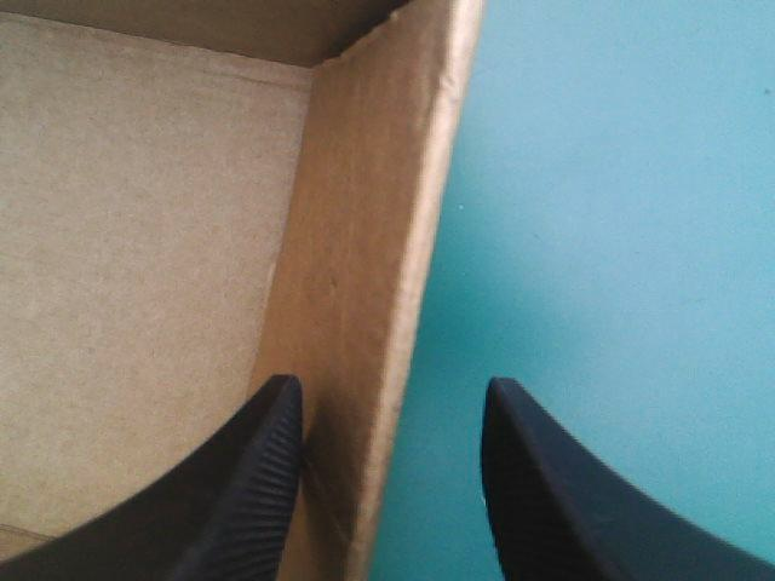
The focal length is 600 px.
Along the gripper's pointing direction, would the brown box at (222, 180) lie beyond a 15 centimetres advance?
Nope
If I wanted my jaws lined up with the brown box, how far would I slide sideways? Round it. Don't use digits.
Left by five centimetres
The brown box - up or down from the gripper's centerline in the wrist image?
Up
